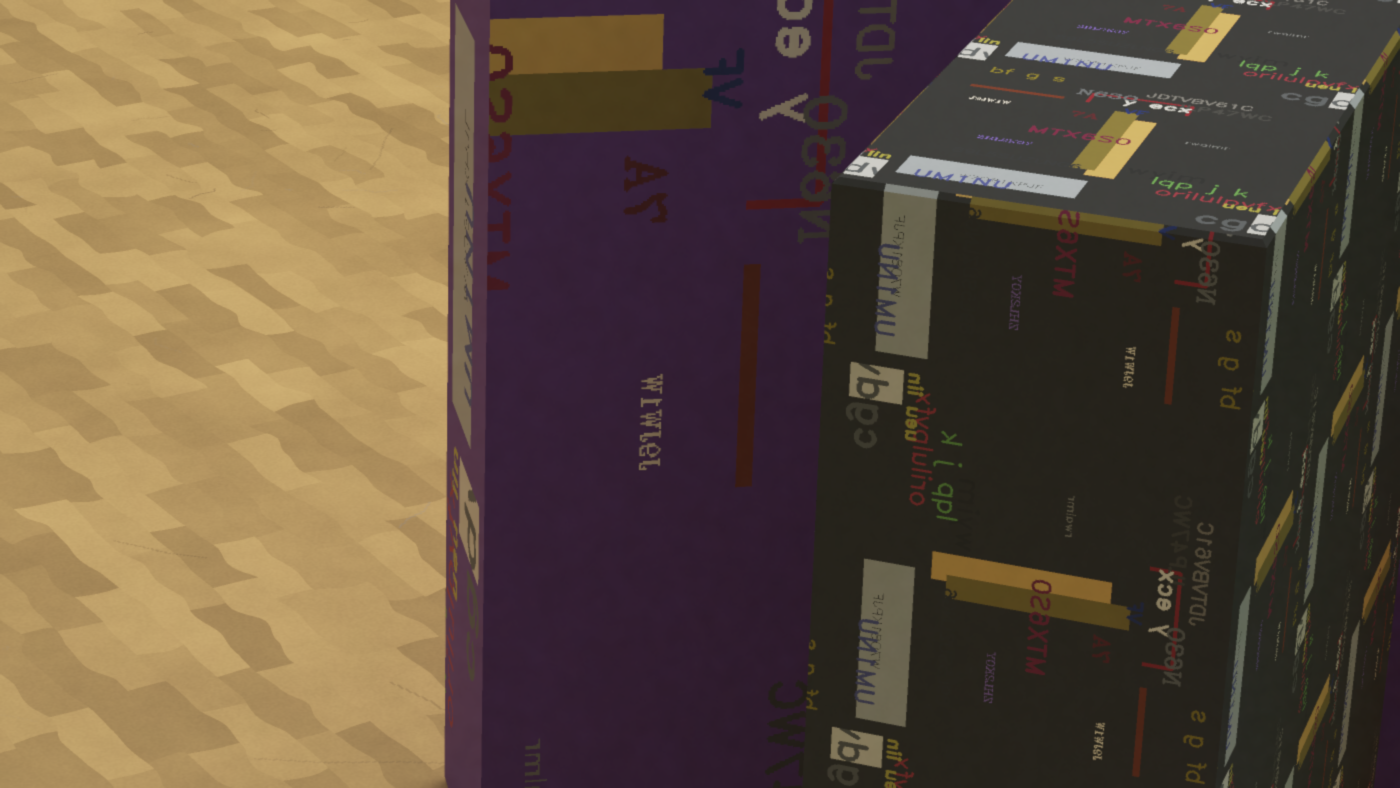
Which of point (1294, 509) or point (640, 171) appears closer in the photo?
point (1294, 509)

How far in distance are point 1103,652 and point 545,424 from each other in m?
0.227

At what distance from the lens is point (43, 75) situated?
4.011ft

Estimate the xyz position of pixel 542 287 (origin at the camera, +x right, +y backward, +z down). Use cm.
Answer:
(-2.9, -71.2, -2.0)

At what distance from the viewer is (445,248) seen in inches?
42.97

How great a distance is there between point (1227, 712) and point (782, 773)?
256mm

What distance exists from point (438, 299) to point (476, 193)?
13.39 inches

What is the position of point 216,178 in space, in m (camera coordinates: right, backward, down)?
(-0.143, -1.139, -0.064)

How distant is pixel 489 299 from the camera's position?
0.711 m

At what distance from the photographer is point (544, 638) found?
74.0 centimetres

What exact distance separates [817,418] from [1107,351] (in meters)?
0.239

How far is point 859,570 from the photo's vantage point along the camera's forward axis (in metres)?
0.521

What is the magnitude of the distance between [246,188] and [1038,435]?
655 mm

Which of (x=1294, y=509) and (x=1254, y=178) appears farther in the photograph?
(x=1294, y=509)

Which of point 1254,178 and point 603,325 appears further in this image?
point 603,325

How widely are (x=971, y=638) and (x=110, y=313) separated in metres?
0.557

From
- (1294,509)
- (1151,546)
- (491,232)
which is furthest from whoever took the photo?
(491,232)

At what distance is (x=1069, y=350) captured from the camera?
0.499 meters

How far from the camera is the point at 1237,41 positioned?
562 millimetres

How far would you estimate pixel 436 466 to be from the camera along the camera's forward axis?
0.952 m

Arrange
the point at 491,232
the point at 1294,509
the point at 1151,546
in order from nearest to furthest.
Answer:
the point at 1151,546 < the point at 1294,509 < the point at 491,232

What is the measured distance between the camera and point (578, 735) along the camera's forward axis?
2.461 feet

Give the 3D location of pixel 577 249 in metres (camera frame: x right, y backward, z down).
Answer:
(-0.023, -0.710, -0.027)
